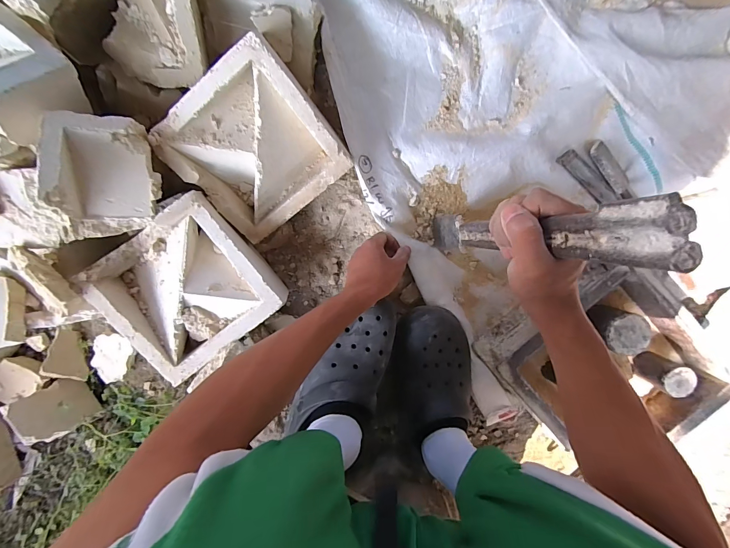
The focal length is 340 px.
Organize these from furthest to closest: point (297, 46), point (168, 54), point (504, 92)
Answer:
1. point (504, 92)
2. point (297, 46)
3. point (168, 54)

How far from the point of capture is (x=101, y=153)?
40.4 cm

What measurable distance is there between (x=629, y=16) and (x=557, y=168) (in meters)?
0.225

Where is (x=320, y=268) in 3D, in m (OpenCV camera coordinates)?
(-0.076, -0.009, 0.579)

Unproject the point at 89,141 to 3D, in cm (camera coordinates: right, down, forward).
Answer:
(-31.6, -15.1, 39.4)

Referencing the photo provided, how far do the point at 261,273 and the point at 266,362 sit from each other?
19.7 cm

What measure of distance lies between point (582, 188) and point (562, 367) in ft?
1.204

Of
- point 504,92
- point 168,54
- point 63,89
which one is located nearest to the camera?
point 63,89

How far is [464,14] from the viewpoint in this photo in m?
0.530

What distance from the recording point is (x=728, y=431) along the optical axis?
58.7 centimetres

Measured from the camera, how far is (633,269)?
0.455 m

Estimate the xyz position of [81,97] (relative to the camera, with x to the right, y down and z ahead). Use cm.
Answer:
(-34.5, -21.5, 41.9)

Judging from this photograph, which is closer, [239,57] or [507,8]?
[239,57]

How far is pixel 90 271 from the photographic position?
1.492 ft

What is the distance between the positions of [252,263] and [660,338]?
62.2 centimetres

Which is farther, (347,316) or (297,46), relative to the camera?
(297,46)

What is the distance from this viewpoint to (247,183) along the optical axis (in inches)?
20.34

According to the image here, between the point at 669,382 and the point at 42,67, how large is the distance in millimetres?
847

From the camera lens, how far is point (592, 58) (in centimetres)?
50.9

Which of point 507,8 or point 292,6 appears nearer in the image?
point 292,6

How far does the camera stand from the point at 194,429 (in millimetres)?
264

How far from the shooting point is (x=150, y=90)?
504 mm

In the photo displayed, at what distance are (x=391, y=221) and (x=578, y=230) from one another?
343 millimetres
